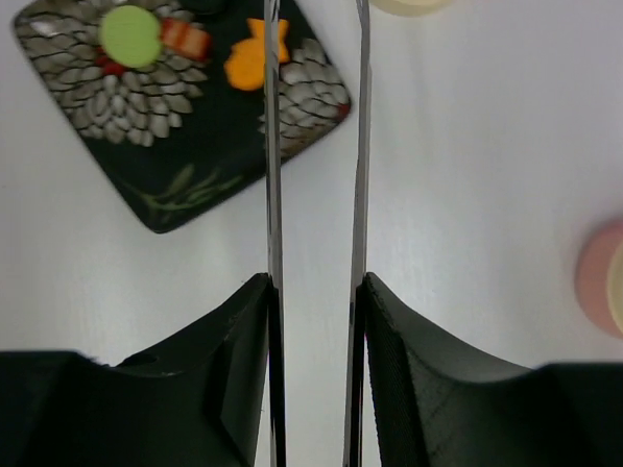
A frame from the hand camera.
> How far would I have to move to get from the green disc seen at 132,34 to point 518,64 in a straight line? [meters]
About 0.327 m
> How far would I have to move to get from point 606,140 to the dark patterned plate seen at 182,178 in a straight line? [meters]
About 0.385 m
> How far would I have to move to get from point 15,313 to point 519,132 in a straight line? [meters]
About 0.453 m
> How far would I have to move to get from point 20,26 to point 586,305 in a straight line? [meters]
About 0.514 m
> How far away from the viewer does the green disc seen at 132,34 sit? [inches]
About 12.0 in
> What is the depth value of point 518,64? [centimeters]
About 36.2 cm
